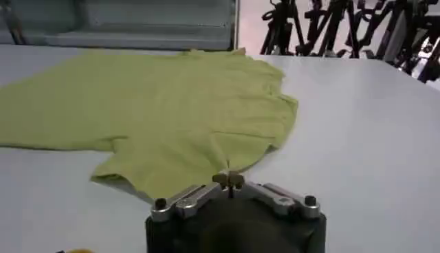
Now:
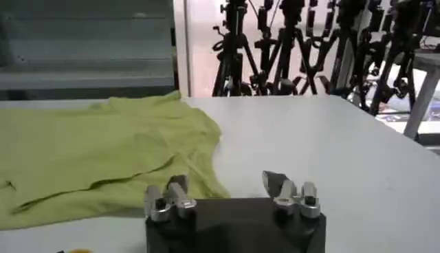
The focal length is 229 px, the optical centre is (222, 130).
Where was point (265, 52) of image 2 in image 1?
[314, 23]
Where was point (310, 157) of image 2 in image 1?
[350, 96]
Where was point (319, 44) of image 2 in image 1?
[369, 17]
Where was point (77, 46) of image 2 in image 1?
[140, 10]
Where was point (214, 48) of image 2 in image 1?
[264, 17]
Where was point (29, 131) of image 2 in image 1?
[143, 67]
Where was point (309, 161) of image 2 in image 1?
[350, 98]
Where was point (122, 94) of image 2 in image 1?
hidden
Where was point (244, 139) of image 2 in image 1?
[300, 82]
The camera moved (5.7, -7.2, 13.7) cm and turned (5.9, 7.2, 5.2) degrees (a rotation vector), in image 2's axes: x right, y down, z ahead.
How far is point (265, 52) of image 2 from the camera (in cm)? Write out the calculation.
In image 1: (314, 23)
Lens distortion: small
Without the rotation = (314, 23) rotated by (-5.9, -7.2, -5.2) degrees = (271, 48)
Parallax in x = 271 − 265 = 6 px, too small to triangulate
Estimated depth ≈ 103.3 cm
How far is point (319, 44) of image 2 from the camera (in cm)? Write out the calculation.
In image 1: (369, 17)
Lens distortion: small
Without the rotation = (369, 17) rotated by (-5.9, -7.2, -5.2) degrees = (318, 41)
Parallax in y = 41 − 44 = -3 px, too small to triangulate
Estimated depth ≈ 121.7 cm
